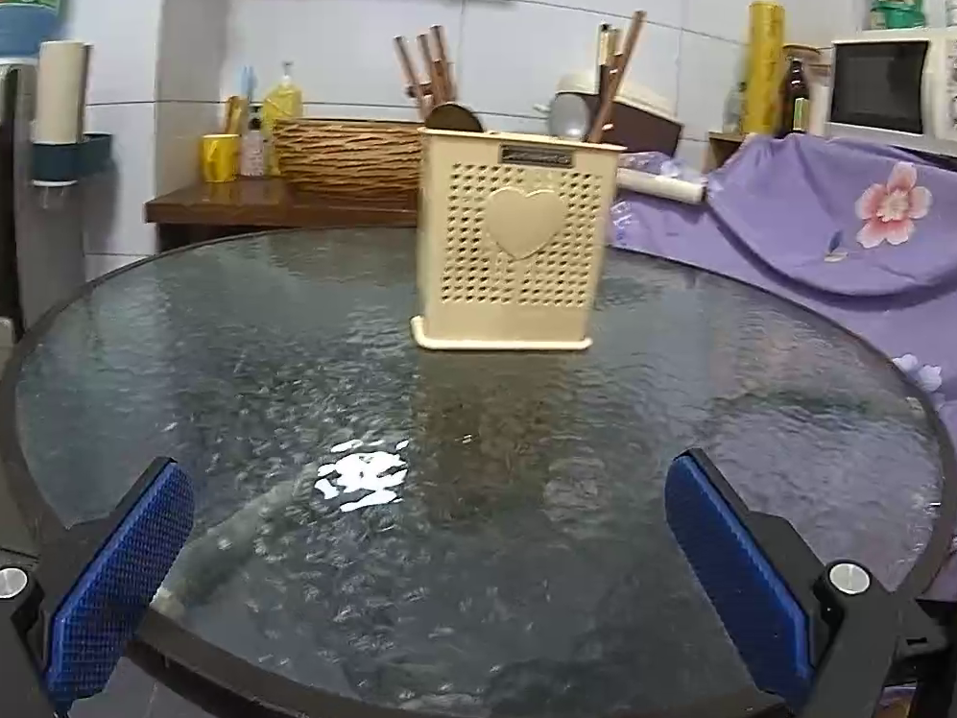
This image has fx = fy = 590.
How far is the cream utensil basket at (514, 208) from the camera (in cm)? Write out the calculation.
Physical size ≈ 15.6 cm
Edge pixels: (510, 348), (522, 134)
Apparent size = √((522 − 510)² + (348 − 134)²) = 214 px
Distance = focal length × physical size ÷ apparent size = 590 × 15.6 ÷ 214 = 43.0 cm
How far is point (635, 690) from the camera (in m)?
0.15
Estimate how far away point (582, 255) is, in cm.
42.0
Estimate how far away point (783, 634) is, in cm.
6.1
